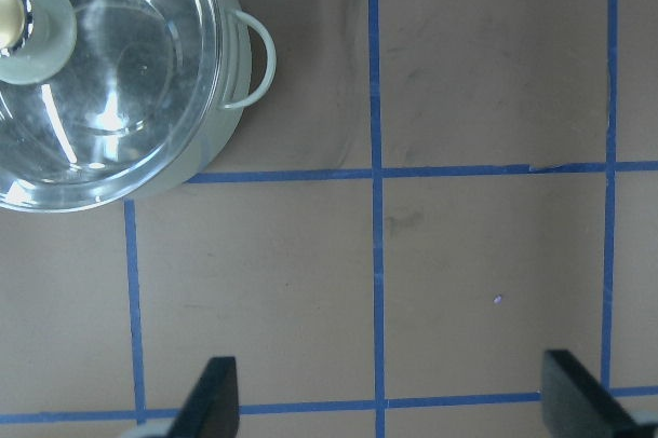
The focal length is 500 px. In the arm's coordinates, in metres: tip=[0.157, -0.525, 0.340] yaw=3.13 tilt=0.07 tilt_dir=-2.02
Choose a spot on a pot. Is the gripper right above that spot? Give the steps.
Pot: pixel (125, 57)
Where the gripper would land: (351, 228)
Error right in the picture ≈ -0.185 m
Error up in the picture ≈ 0.154 m
Picture right, in the arm's axes = (cos(yaw), sin(yaw)) = (cos(3.13), sin(3.13)) = (-1.000, 0.012)
Picture up, in the arm's axes = (-sin(yaw), cos(yaw)) = (-0.012, -1.000)
Move = error right × picture right + error up × picture up = -0.185 × (-1.000, 0.012) + 0.154 × (-0.012, -1.000) = (0.183, -0.156) m
New position = tip + move = (0.157, -0.525) + (0.183, -0.156) = (0.340, -0.681) m
Distance to move = √(0.183² + (-0.156)²) = 0.240 m
Lined up (within 0.02 m)? 0.240 ≥ 0.02, so no
